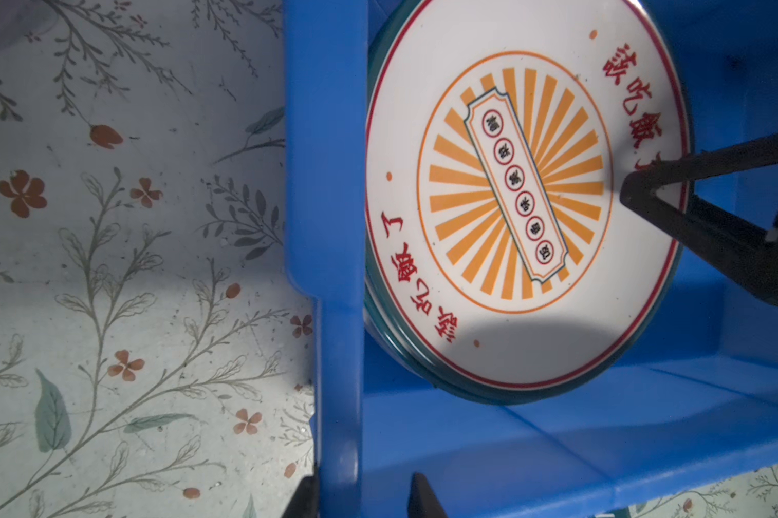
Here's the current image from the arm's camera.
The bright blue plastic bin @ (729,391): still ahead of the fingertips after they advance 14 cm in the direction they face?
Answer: no
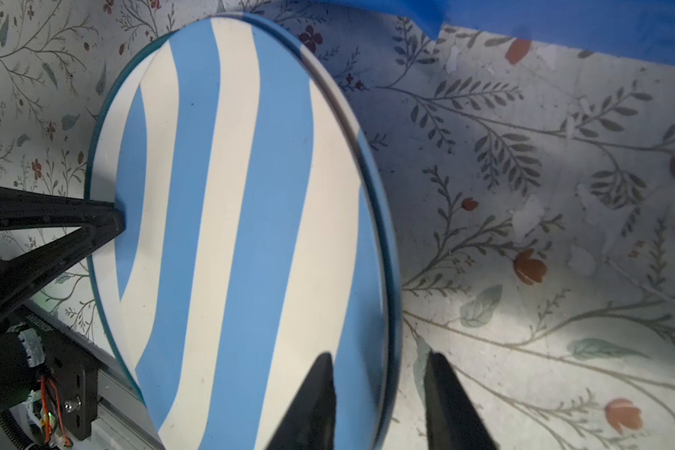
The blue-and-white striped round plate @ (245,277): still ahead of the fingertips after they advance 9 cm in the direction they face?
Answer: no
